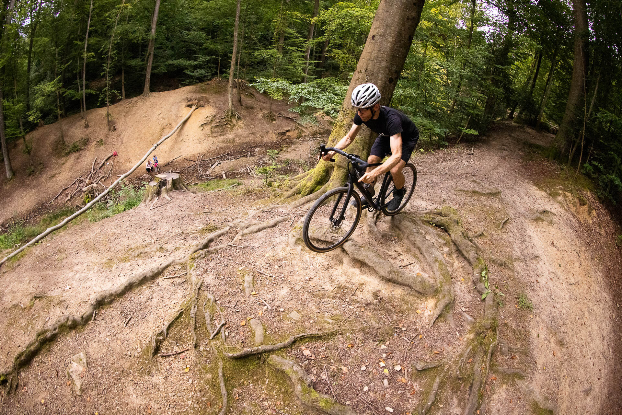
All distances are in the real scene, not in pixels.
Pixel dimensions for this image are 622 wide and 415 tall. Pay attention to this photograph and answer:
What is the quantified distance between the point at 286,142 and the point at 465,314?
576 inches

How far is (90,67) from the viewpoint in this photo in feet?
73.5

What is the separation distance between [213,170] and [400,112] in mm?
11889

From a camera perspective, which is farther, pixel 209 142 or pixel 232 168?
pixel 209 142

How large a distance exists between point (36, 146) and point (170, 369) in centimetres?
2139

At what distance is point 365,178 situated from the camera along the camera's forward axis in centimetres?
366

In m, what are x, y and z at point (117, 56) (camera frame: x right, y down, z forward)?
(-11.55, -9.00, 19.14)

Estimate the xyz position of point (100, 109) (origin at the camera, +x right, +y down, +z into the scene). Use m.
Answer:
(-13.05, -6.06, 19.83)

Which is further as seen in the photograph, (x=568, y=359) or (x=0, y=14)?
(x=0, y=14)

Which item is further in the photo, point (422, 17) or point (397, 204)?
point (422, 17)

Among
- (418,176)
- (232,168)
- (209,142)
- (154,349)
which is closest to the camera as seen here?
(154,349)

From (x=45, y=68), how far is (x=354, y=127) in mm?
22941

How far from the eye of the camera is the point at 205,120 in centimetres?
1775

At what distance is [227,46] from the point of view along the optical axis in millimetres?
20062

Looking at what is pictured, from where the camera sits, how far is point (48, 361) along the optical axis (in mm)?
4191

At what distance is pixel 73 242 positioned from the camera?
7273mm

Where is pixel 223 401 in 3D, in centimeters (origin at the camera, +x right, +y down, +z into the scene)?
(-87, 193, 318)

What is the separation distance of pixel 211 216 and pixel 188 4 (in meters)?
20.7

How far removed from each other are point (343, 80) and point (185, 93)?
9.75m

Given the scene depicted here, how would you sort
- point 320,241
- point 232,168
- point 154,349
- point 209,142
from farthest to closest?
point 209,142, point 232,168, point 320,241, point 154,349

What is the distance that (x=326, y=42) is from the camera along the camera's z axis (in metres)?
21.7

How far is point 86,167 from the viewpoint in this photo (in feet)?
54.9

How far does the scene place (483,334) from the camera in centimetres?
373
